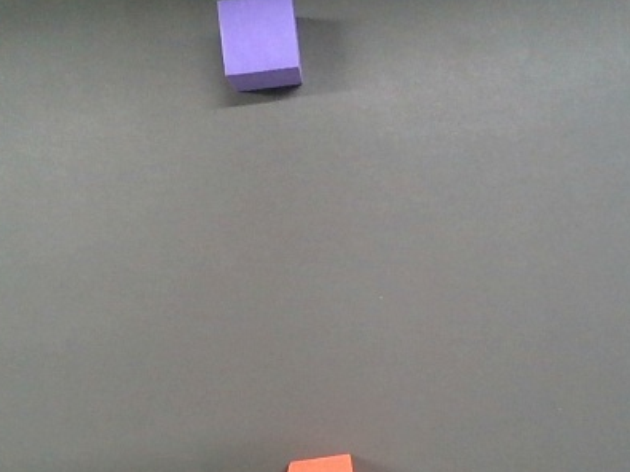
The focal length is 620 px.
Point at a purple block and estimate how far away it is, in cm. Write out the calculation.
Location: (255, 23)
Edge pixels: (223, 46), (297, 37)
Size in the image = √((297 − 223)² + (46 − 37)²) = 75 px
Actual size ≈ 6.1 cm
Distance from the camera = focal length × actual size / size in the image = 620 × 6.1 / 75 = 50.4 cm
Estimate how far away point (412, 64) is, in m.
0.56
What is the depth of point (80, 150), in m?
0.58
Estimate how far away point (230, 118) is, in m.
0.57
